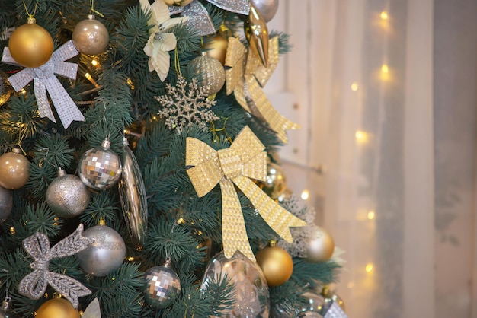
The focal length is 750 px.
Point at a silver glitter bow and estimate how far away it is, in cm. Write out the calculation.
Location: (43, 266)
Endpoints: (38, 298), (79, 224)
Apparent size = sqrt((79 - 38)^2 + (298 - 224)^2) = 85 px
Physical size ≈ 10.9 cm
Distance = focal length * physical size / apparent size = 750 * 10.9 / 85 = 96.2 cm
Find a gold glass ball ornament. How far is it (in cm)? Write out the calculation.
Location: (30, 45)
Endpoints: (24, 24), (38, 66)
Apparent size = sqrt((38 - 24)^2 + (66 - 24)^2) = 44 px
Physical size ≈ 5.8 cm
Distance = focal length * physical size / apparent size = 750 * 5.8 / 44 = 98.9 cm
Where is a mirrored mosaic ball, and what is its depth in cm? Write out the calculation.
Location: (100, 168)
Endpoints: (81, 179), (119, 157)
Apparent size = sqrt((119 - 81)^2 + (179 - 157)^2) = 44 px
Physical size ≈ 5.8 cm
Distance = focal length * physical size / apparent size = 750 * 5.8 / 44 = 98.9 cm
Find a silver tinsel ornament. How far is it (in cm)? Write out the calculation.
Location: (133, 197)
Endpoints: (126, 138), (139, 249)
Apparent size = sqrt((139 - 126)^2 + (249 - 138)^2) = 112 px
Physical size ≈ 15.0 cm
Distance = focal length * physical size / apparent size = 750 * 15.0 / 112 = 100.4 cm
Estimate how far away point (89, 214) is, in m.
1.05
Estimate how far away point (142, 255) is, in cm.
110.2
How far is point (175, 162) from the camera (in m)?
1.07
